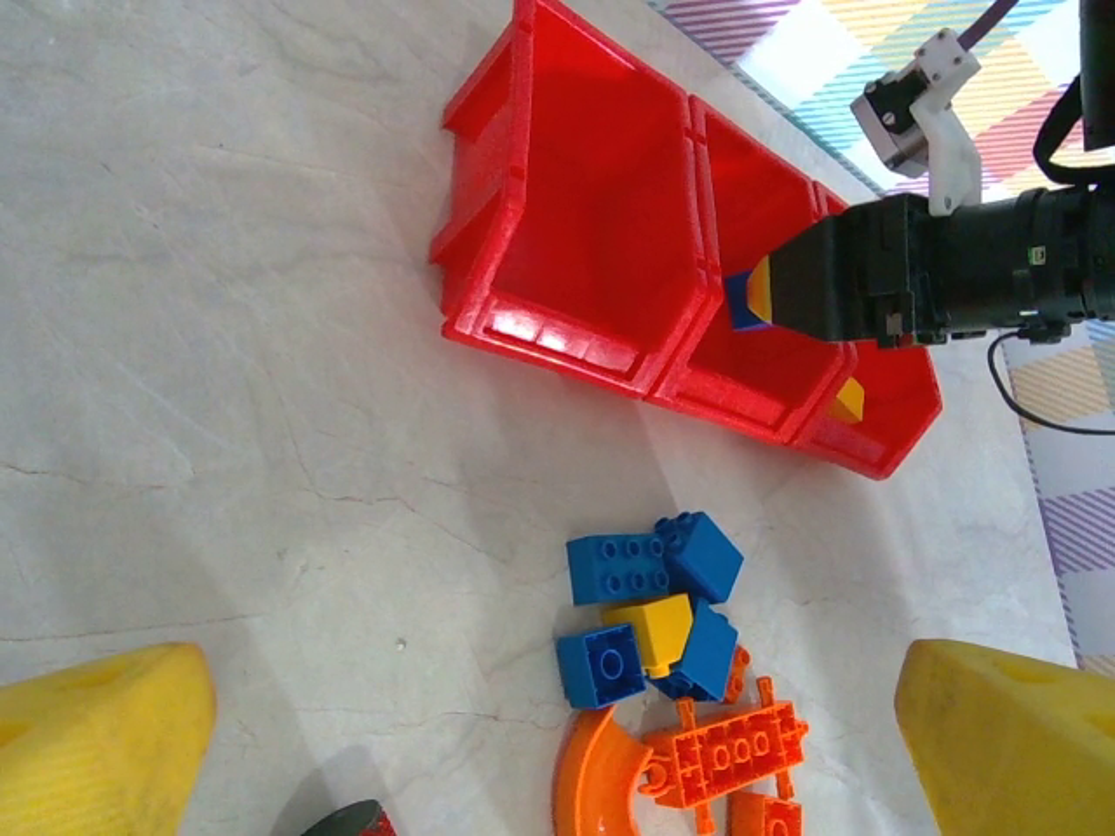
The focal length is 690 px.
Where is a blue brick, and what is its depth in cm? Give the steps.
Position in the image: (614, 566)
Endpoints: (614, 535), (622, 600)
Apparent size = √((622 - 614)² + (600 - 535)²) = 65 px
Real size ≈ 3.2 cm
Distance from the camera = focal length · real size / apparent size = 690 · 3.2 / 65 = 34.0 cm
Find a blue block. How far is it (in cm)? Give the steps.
Position in the image: (601, 666)
Endpoints: (561, 676), (639, 659)
Apparent size = √((639 - 561)² + (676 - 659)²) = 80 px
Real size ≈ 3.8 cm
Distance from the camera = focal length · real size / apparent size = 690 · 3.8 / 80 = 32.8 cm
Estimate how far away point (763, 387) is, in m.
0.45
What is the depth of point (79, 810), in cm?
6.8
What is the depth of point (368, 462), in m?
0.29
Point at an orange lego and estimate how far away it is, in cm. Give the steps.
Position in the image: (601, 765)
Endpoints: (559, 766), (638, 779)
Apparent size = √((638 - 559)² + (779 - 766)²) = 80 px
Real size ≈ 3.7 cm
Distance from the camera = focal length · real size / apparent size = 690 · 3.7 / 80 = 31.9 cm
